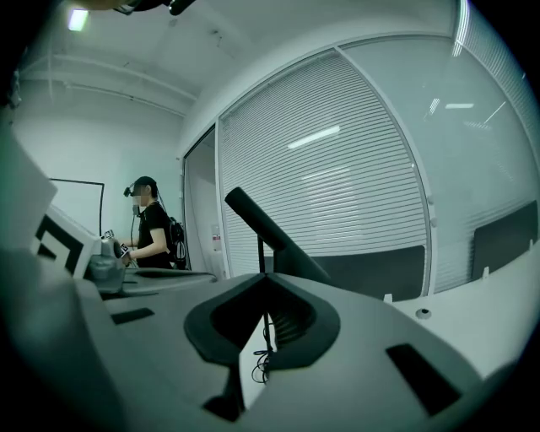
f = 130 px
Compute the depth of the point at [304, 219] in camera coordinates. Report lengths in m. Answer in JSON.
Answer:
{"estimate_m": 0.6}
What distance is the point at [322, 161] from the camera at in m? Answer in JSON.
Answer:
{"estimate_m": 0.6}
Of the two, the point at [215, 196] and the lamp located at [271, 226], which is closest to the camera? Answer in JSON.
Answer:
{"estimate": "lamp located at [271, 226]"}
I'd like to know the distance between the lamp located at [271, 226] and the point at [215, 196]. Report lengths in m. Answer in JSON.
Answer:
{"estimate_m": 2.2}
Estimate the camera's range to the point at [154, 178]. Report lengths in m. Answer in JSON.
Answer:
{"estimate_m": 1.3}
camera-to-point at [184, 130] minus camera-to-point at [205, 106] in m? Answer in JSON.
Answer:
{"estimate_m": 0.3}
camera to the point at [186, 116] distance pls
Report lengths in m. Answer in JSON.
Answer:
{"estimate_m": 1.6}
